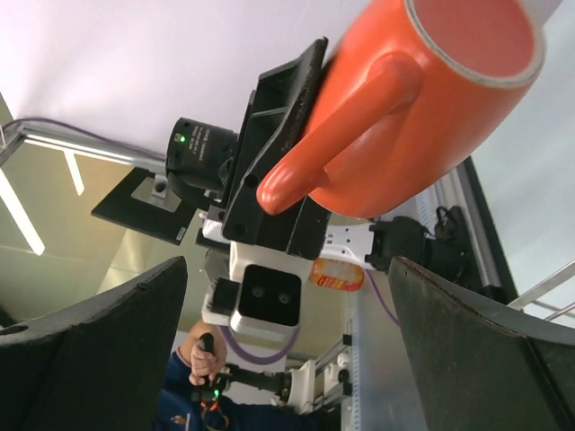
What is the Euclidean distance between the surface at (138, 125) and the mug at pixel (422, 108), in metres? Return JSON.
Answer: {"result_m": 0.756}
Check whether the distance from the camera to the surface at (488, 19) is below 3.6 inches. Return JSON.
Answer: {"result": false}
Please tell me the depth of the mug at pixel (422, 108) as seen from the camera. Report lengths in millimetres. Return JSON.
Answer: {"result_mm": 119}
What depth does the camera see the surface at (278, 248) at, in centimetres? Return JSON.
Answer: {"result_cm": 22.0}
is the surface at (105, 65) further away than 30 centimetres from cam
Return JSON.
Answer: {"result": true}
